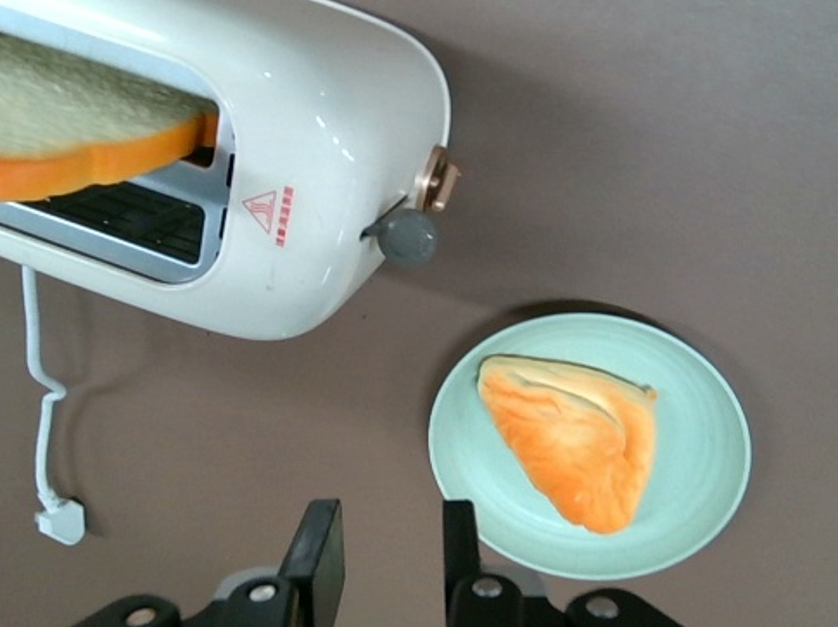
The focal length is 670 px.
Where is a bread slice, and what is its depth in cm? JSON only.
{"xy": [577, 425], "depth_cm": 39.2}
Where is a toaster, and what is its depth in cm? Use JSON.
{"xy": [247, 239], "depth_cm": 25.6}
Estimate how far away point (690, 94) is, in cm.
35.4
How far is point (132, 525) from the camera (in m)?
0.560
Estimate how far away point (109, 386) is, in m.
0.508
